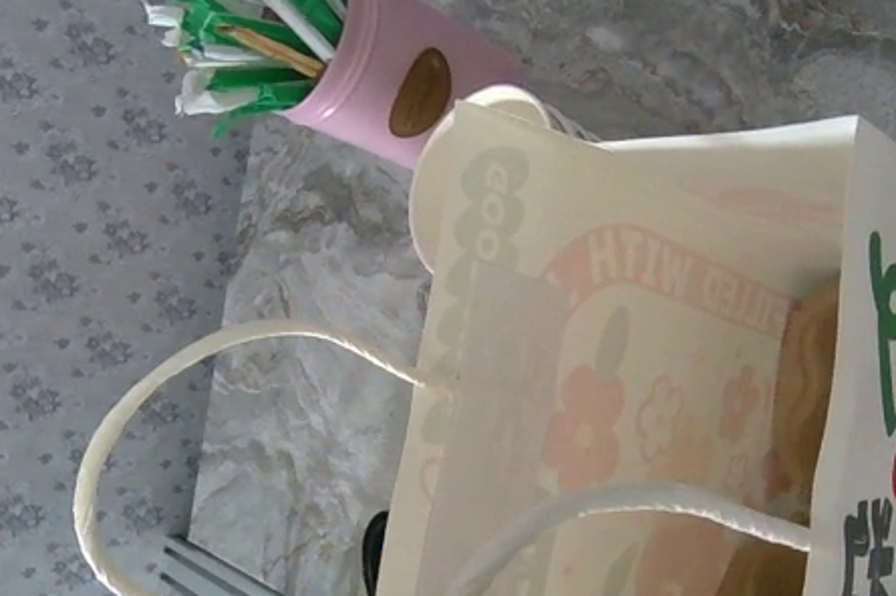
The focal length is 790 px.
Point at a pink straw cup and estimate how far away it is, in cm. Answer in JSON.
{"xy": [407, 61], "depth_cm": 48.2}
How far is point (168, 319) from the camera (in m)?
0.848
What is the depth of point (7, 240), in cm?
73.2
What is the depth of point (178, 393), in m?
0.866
